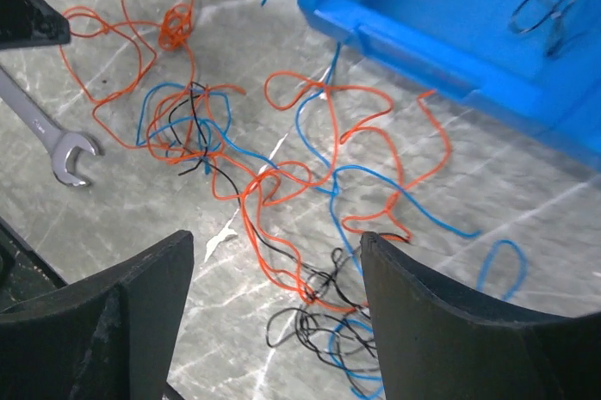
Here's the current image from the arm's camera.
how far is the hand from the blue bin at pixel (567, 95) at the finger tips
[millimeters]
Around 144 mm, I'd say.

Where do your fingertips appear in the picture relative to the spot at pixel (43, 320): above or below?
In the picture, the fingertips are above the spot at pixel (43, 320).

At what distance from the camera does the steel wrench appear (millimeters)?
I'd estimate 325 mm.

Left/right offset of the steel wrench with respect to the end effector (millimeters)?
Maybe 193 mm left.

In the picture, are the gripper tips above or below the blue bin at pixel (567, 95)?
The gripper tips appear below the blue bin at pixel (567, 95) in the picture.

